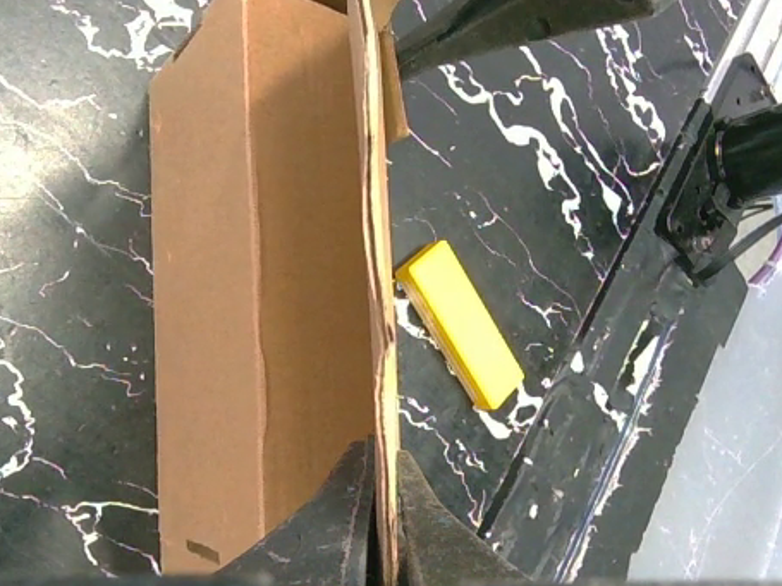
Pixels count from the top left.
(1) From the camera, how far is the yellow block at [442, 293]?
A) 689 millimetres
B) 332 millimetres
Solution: B
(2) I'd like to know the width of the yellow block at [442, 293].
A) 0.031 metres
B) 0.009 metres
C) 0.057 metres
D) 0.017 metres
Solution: A
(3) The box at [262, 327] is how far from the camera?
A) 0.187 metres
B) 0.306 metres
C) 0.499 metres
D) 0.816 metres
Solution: A
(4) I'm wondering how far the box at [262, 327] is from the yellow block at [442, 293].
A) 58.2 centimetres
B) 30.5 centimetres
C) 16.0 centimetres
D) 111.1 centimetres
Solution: C
